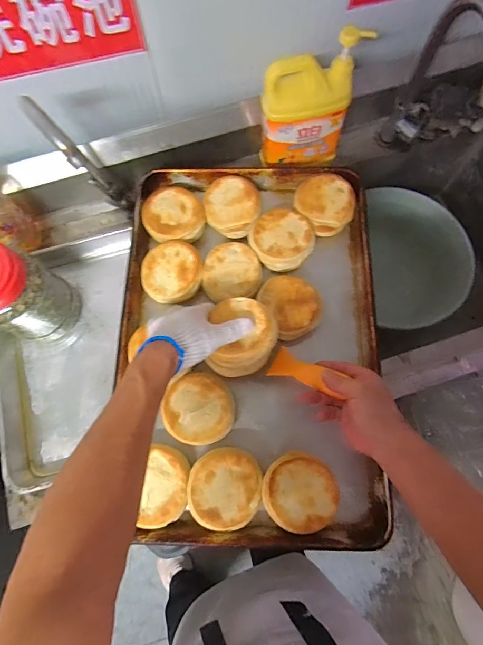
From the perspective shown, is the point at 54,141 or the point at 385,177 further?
the point at 385,177

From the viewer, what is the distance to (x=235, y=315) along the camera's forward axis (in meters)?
0.52

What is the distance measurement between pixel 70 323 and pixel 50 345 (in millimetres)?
56

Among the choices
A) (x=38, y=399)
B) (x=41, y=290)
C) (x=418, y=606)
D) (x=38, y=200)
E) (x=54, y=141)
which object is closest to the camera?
(x=54, y=141)

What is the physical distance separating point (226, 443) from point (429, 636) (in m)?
1.32

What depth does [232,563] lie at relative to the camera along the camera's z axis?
1206 mm

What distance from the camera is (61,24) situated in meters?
0.52

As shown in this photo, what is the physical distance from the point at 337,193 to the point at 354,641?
0.71 m

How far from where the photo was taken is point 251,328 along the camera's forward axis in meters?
0.49

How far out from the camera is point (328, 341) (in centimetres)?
70.7

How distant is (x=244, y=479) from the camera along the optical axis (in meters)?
0.51

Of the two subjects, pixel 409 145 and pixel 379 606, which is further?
pixel 379 606

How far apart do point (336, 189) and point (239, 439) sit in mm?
460

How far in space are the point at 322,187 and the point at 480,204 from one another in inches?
20.62

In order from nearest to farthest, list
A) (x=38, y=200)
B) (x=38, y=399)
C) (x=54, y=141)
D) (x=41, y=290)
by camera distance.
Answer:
(x=54, y=141)
(x=41, y=290)
(x=38, y=399)
(x=38, y=200)

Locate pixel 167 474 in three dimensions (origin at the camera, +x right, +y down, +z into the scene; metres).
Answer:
(-0.108, 0.222, 0.519)

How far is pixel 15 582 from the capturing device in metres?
0.26

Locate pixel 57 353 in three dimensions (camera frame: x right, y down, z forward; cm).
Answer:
(-33.9, 5.7, 65.5)

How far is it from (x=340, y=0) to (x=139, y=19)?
1.088ft

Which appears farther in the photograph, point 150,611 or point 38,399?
point 150,611

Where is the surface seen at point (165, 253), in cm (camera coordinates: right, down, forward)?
(-13.1, -12.0, 61.5)

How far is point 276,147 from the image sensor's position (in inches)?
26.32

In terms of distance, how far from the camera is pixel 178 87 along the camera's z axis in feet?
2.12
